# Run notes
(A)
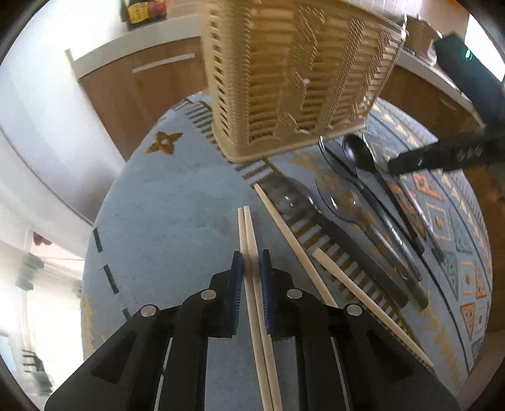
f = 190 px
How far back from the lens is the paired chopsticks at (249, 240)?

Approx. 0.133 m.

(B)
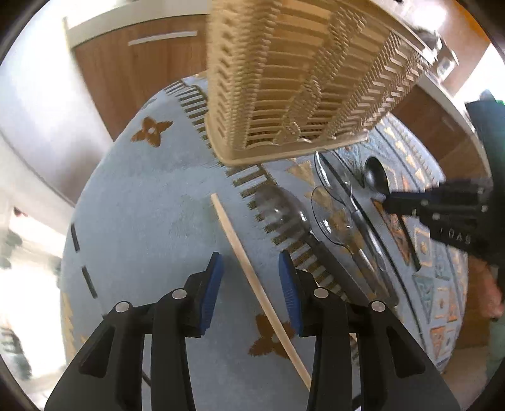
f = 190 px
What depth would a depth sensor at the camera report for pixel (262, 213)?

Approx. 0.141 m.

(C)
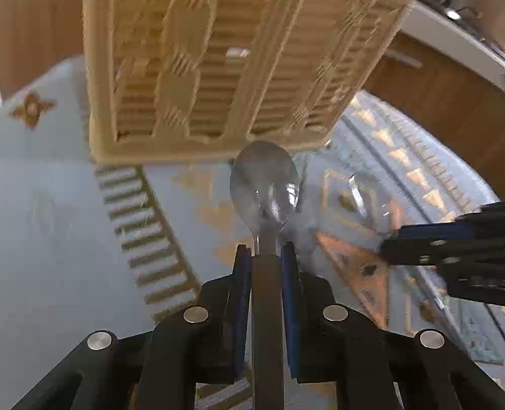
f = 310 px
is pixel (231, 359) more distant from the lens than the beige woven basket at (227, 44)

No.

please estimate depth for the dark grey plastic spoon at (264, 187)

Approx. 0.149 m.

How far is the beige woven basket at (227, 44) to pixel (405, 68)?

Approx. 0.437 m.

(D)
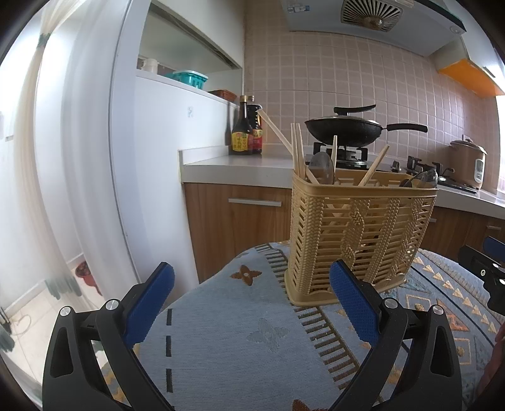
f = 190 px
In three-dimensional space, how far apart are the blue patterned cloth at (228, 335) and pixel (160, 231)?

Approx. 0.358 m.

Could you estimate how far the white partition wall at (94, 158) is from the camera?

Approx. 0.249 m.

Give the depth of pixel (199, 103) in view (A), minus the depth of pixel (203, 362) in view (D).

0.077 m.

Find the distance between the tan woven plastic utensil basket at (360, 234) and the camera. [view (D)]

Approx. 0.161 m.

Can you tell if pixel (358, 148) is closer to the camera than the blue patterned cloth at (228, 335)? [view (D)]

No.

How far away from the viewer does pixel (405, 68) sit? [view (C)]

Approx. 0.442 m.

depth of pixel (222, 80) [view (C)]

Approx. 0.151 m.

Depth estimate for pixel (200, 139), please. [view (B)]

Approx. 0.155 m.

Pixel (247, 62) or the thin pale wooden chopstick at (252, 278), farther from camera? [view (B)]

The thin pale wooden chopstick at (252, 278).

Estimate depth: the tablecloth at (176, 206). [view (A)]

Approx. 0.147 m.

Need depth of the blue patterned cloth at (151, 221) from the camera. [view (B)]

Approx. 0.125 m.

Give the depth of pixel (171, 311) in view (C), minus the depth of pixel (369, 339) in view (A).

0.092 m.

